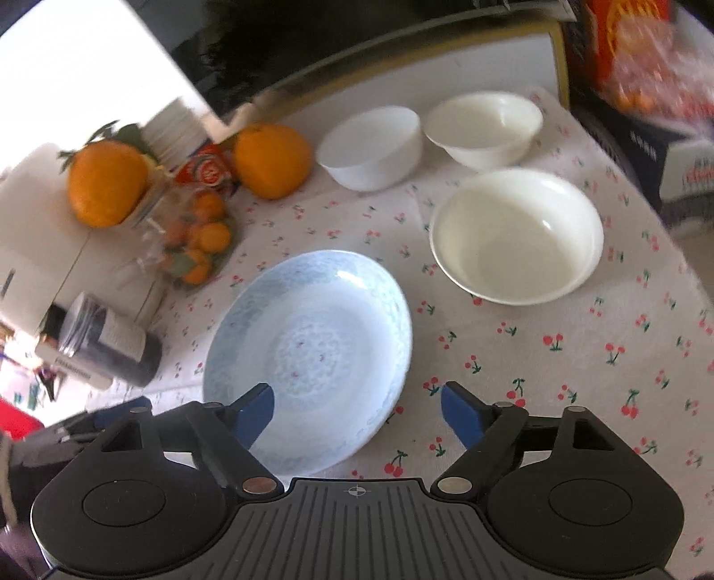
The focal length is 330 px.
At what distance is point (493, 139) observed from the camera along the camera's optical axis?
29.1cm

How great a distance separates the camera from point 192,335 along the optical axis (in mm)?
334

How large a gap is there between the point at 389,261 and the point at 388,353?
0.085 meters

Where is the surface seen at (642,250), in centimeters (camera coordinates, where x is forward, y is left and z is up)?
(17.7, -21.0, 4.3)

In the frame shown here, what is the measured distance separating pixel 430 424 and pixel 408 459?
26 millimetres

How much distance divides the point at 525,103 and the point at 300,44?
0.243 m

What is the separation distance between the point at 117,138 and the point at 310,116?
251 mm

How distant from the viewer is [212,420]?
0.267ft

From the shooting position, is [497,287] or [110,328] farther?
[110,328]

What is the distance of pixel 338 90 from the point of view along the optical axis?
0.363 meters

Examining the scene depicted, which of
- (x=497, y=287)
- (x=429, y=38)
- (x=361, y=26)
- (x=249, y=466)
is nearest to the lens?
(x=249, y=466)

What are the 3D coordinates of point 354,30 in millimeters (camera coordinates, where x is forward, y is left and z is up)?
(264, 5, 299)

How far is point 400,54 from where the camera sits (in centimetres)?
32.5

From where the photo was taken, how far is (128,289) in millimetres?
346

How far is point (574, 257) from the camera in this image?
0.609 ft

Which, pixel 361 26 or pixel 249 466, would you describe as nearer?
pixel 249 466

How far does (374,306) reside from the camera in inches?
9.57

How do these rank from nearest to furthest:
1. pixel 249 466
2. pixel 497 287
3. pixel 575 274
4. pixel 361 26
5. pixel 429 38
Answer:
pixel 249 466, pixel 575 274, pixel 497 287, pixel 361 26, pixel 429 38

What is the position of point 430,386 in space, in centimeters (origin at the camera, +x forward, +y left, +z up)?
(20.8, -4.6, -5.0)

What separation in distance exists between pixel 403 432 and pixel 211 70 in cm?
41.1

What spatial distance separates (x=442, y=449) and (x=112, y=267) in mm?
398

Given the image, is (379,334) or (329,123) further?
(329,123)

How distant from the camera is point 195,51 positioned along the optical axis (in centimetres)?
25.6
